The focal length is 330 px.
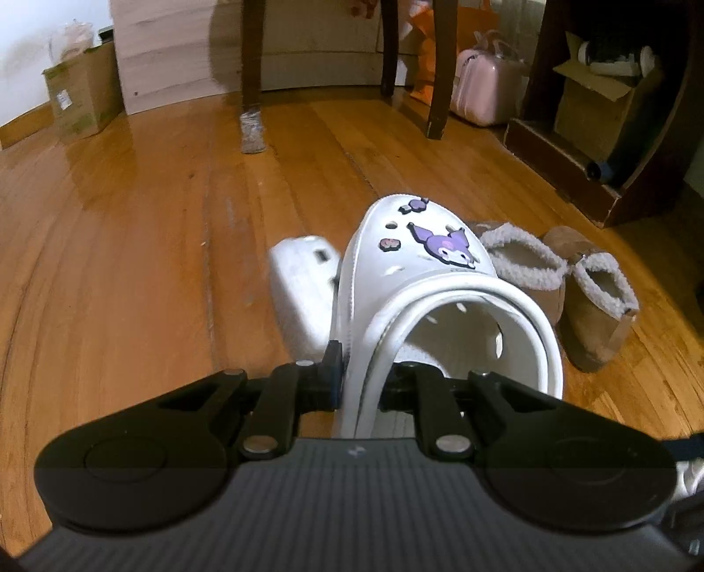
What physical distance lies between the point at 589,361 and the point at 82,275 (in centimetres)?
68.3

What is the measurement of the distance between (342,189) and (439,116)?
36.3cm

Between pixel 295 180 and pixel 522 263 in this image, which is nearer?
pixel 522 263

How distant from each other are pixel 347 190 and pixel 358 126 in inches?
11.96

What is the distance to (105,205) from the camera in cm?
46.3

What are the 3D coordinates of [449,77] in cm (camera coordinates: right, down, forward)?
(20.8, -44.8, 61.2)

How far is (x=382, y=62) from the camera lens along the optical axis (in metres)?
0.899

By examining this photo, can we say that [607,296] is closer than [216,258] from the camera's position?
Yes

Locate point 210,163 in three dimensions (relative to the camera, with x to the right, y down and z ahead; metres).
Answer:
(-0.280, -0.223, 0.565)

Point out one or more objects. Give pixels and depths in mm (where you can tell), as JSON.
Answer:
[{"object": "white clog", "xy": [422, 280]}, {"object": "pink case", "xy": [489, 93], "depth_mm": 713}, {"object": "cardboard box", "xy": [84, 97]}]

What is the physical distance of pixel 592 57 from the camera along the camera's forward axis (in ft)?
1.474

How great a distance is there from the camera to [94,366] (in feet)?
0.897

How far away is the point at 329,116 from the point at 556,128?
58.3cm

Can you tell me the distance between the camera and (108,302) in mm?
333

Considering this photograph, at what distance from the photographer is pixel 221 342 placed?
32.2cm

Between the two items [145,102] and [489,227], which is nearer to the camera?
[489,227]

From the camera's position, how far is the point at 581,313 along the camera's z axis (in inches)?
12.43

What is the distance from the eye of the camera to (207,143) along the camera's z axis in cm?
62.7
